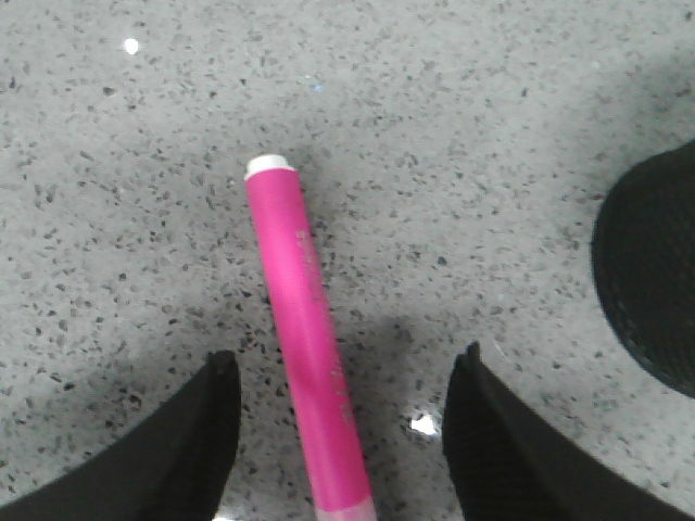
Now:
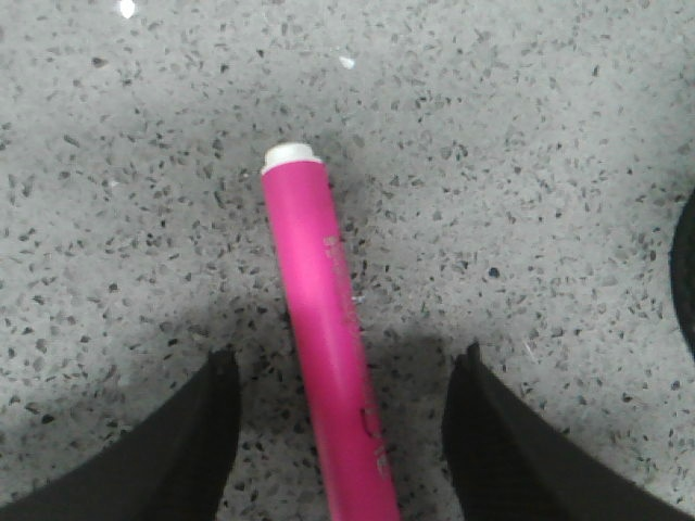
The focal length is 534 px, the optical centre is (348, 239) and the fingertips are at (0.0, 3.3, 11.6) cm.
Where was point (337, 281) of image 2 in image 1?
[308, 267]
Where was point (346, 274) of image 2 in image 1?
[318, 263]
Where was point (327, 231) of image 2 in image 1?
[300, 228]
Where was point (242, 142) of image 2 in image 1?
[229, 155]
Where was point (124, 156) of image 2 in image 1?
[130, 168]
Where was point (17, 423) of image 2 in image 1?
[43, 390]
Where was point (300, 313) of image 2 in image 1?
[279, 298]
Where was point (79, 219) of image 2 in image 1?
[94, 220]
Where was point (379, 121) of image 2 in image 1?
[343, 136]
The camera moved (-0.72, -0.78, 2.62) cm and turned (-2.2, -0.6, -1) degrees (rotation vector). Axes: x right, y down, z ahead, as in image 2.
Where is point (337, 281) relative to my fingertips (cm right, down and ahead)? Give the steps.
Same point in image 1: (308, 267)
Lens distortion: small
With the camera's turn undone = (308, 267) rotated by (2.2, 0.6, 1) degrees = (313, 246)
Shift in y = 246 − 281 = -35 px
Pixels from centre = 246 − 239 = 7 px
Depth = (focal length × move down − pixels from centre × move ahead) / shift = (534 × (-0.78) − 7 × 2.62) / (-35) = (-416.52 − 18.34) / (-35) = -434.86 / (-35) = 12.4 cm
Right of the camera = (x − centre x) × depth / focal length = (337 − 348) × 12.4 / 534 = -0.3 cm
Down from the camera = (y − centre y) × depth / focal length = (281 − 239) × 12.4 / 534 = 1.0 cm
Offset = (right, down, depth) − fingertips = (-0.3, 1.0, 12.4) − (0.0, 3.3, 11.6) = (-0.3, -2.3, 0.8) cm
If I closed now, would that point be between the fingertips? no
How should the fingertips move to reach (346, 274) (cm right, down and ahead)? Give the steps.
Same point in image 1: (318, 263)
Lens distortion: small
With the camera's turn undone = (318, 263) rotated by (2.2, 0.6, 1) degrees = (323, 242)
Shift in y = 242 − 274 = -32 px
Pixels from centre = 242 − 239 = 3 px
Depth = (focal length × move down − pixels from centre × move ahead) / shift = (534 × (-0.78) − 3 × 2.62) / (-32) = (-416.52 − 7.86) / (-32) = -424.38 / (-32) = 13.3 cm
Right of the camera = (x − centre x) × depth / focal length = (346 − 348) × 13.3 / 534 = 0.0 cm
Down from the camera = (y − centre y) × depth / focal length = (274 − 239) × 13.3 / 534 = 0.9 cm
Offset = (right, down, depth) − fingertips = (0.0, 0.9, 13.3) − (0.0, 3.3, 11.6) = (0.0, -2.4, 1.7) cm
If I closed now, would that point be between the fingertips? no
